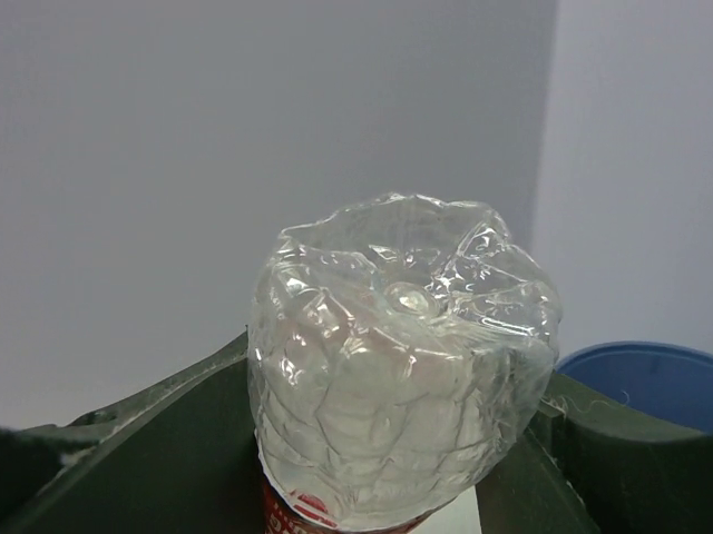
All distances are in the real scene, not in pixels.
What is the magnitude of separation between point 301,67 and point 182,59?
13.2cm

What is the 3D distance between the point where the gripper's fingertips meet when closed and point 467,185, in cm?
59.5

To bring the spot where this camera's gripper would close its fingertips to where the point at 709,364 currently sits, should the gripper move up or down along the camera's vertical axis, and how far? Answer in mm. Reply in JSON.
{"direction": "down", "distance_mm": 80}

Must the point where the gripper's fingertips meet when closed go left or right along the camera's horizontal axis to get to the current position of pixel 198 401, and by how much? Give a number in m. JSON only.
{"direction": "left", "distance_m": 0.032}

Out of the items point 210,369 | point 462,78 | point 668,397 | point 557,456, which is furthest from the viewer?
point 462,78

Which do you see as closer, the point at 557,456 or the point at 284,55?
the point at 557,456

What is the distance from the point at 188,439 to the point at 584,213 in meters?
0.665

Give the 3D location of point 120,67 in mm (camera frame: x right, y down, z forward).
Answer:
(-253, -215, 531)

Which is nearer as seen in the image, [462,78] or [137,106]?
[137,106]

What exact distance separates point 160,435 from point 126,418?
1.0cm

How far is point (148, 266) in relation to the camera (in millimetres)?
648

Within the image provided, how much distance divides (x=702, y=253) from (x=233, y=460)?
53.6cm

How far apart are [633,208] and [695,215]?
8.4 centimetres

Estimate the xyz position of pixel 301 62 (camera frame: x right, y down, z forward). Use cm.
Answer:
(-6.4, -24.1, 57.3)

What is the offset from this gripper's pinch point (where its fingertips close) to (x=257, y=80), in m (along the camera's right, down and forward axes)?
(-0.120, -0.236, 0.421)

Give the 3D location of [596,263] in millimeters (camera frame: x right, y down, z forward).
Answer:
(324, -5, 633)

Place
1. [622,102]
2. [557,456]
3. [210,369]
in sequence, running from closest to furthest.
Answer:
[557,456], [210,369], [622,102]

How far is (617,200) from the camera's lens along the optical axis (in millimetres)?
573

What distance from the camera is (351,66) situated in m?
0.588

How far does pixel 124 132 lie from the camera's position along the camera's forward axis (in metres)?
0.563

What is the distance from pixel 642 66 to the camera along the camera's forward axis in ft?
1.643

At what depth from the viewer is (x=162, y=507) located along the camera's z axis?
2.55 inches

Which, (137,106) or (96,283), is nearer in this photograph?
(137,106)

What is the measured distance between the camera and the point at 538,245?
761 millimetres

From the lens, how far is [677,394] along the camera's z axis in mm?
492

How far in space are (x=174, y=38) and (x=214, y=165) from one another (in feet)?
0.476

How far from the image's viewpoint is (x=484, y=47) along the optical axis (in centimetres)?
61.5
